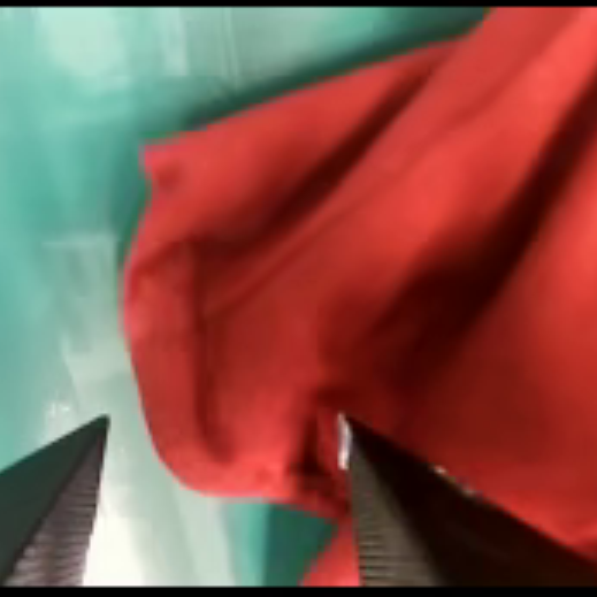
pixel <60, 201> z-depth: 160 millimeters
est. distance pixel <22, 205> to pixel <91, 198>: 13 millimeters
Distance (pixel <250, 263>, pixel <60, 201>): 41 millimeters
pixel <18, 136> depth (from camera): 152 millimeters
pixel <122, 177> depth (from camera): 162 millimeters
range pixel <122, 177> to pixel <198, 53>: 28 millimeters
